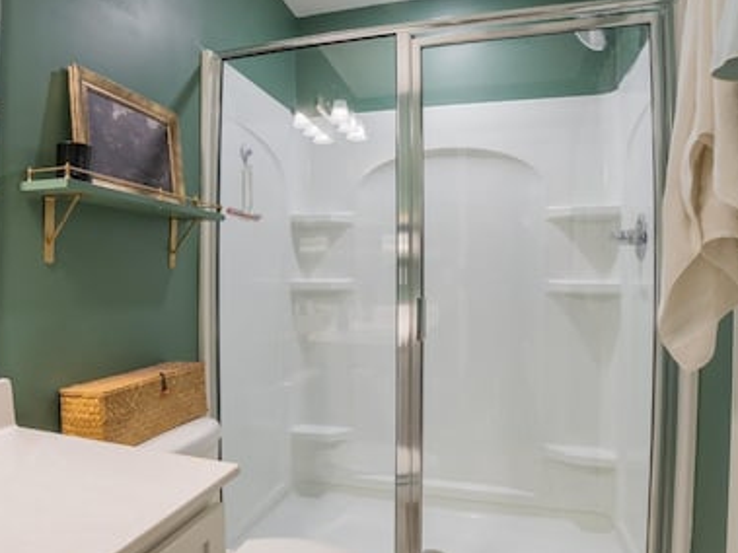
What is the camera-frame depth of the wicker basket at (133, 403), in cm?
131.1
